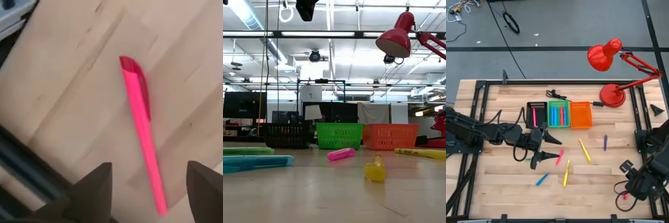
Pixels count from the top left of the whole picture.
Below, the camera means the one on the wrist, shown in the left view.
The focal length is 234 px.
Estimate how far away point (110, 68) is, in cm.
18.6
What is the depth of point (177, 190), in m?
0.20
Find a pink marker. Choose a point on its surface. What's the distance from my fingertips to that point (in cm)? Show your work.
Where the fingertips would meet: at (151, 171), depth ~ 10.9 cm
Pink marker: at (142, 130), depth ~ 18.6 cm
Ahead = object depth - fingertip depth = 18.6 - 10.9 = 7.7 cm
Right of the fingertips ~ 0.1 cm
Down from the fingertips ~ -1.9 cm
Distance = sqrt(ahead**2 + right**2 + down**2) = sqrt(7.7**2 + 0.1**2 + (-1.9)**2) = 7.9 cm
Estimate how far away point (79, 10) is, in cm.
17.9
